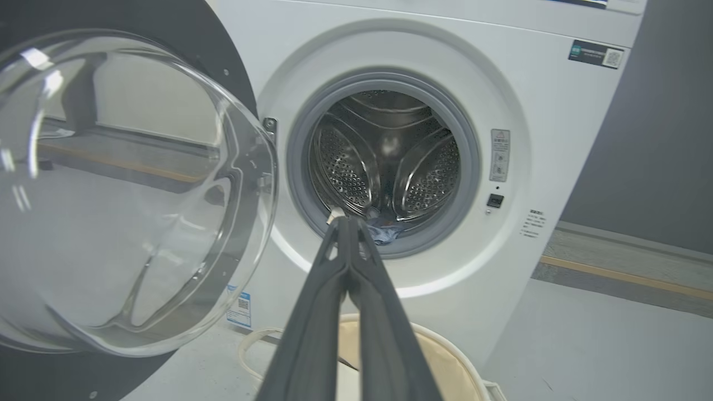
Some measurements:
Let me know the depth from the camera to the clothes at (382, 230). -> Somewhere near 560 millimeters.
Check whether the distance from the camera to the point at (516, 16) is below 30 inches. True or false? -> True.
